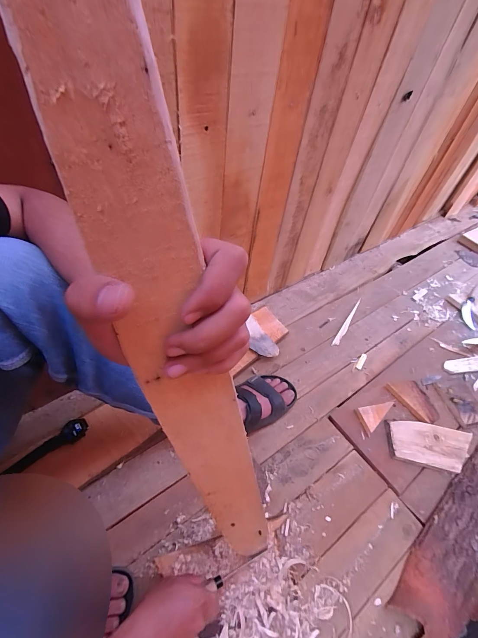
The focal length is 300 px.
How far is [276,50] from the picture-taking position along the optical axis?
42.8cm

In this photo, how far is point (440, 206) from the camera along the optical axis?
4.098 ft

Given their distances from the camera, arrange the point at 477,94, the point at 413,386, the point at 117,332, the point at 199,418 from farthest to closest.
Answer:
the point at 477,94 → the point at 413,386 → the point at 199,418 → the point at 117,332

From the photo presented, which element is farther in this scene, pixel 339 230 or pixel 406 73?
pixel 339 230

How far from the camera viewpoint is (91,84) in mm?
103

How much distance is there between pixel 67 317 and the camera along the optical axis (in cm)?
31.0

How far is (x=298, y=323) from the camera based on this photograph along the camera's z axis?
847mm

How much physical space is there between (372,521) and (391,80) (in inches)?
33.77

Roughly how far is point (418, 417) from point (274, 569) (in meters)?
0.435

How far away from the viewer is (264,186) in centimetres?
60.1

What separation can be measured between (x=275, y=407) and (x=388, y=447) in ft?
0.843

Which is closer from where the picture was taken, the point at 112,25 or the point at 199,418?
the point at 112,25

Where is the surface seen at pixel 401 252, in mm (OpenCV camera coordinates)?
(607, -250, 1114)

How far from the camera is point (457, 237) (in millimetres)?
1208

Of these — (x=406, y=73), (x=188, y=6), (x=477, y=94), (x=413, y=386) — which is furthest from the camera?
(x=477, y=94)

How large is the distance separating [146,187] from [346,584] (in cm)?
64.7

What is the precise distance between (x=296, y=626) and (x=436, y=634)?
0.664ft

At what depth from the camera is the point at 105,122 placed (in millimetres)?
110

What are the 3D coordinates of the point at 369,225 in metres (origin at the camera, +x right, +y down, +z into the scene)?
(0.413, -0.297, 0.943)

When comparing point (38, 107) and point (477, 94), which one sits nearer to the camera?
point (38, 107)

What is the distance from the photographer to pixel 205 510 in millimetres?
548

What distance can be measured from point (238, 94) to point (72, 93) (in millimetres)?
436

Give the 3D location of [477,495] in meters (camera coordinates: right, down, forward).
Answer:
(0.451, 0.333, 0.563)
